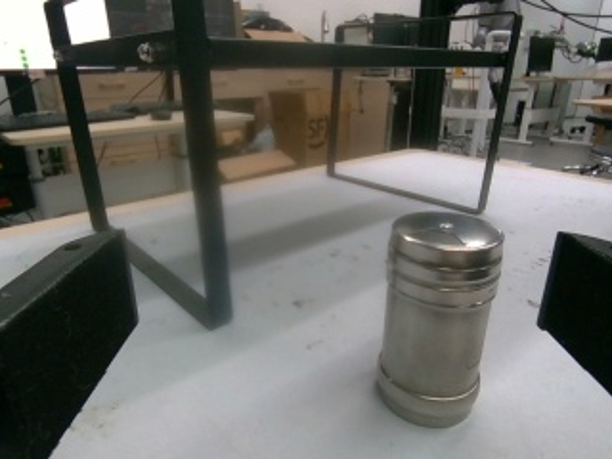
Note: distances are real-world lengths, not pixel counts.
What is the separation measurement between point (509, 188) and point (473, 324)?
408 mm

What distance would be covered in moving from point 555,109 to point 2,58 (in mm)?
5040

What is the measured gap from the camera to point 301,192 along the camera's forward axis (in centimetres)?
48.1

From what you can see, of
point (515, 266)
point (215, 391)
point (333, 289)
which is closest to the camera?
point (215, 391)

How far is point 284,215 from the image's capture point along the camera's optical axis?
409 mm

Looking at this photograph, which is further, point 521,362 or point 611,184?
point 611,184

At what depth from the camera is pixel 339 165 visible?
2.013 feet

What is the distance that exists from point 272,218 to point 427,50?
0.195 metres

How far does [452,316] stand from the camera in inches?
5.86

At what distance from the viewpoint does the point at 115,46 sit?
0.225 m

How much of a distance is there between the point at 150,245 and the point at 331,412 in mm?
220

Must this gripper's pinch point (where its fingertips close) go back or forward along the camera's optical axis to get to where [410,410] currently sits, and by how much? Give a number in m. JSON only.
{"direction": "forward", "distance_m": 0.054}

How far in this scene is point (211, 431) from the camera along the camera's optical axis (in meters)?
0.166

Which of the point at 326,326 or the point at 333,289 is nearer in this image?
the point at 326,326

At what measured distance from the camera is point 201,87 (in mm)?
184

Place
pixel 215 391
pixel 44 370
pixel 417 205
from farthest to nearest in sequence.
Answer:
pixel 417 205, pixel 215 391, pixel 44 370

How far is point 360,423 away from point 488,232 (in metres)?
0.092

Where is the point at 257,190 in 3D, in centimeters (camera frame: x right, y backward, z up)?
(-5.8, -49.0, 4.6)

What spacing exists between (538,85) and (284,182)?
506.8 cm

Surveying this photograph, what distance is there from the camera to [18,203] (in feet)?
7.309

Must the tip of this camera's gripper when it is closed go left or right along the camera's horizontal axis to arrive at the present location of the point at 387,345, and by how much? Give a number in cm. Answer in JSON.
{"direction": "right", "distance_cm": 2.7}

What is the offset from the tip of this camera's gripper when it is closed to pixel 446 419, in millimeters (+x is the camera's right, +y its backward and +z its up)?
(50, -53, -68)

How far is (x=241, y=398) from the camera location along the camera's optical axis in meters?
0.182

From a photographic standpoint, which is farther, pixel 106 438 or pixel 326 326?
pixel 326 326

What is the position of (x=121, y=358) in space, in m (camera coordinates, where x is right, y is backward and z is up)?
(-0.093, -0.205, -0.065)

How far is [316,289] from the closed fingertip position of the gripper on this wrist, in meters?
0.163

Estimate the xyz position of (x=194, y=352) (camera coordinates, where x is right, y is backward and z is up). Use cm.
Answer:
(-5.7, -21.0, -6.3)
